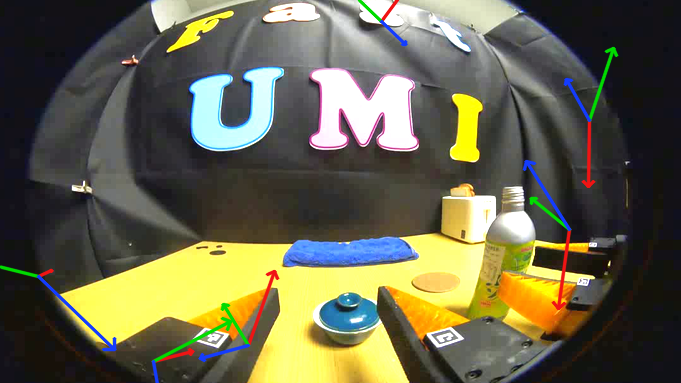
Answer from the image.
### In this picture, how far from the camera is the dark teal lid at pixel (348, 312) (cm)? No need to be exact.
about 16 centimeters

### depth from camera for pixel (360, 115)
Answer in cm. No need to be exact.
about 60 centimeters

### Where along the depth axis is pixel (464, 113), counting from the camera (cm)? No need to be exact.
about 60 centimeters

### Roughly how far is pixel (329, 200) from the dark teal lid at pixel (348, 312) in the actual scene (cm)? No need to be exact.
about 49 centimeters

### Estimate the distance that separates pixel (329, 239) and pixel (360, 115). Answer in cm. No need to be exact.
about 47 centimeters

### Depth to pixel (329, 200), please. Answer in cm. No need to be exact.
about 64 centimeters

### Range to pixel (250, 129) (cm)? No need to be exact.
about 54 centimeters

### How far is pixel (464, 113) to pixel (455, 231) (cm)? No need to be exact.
about 49 centimeters

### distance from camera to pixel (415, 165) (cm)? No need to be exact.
about 66 centimeters

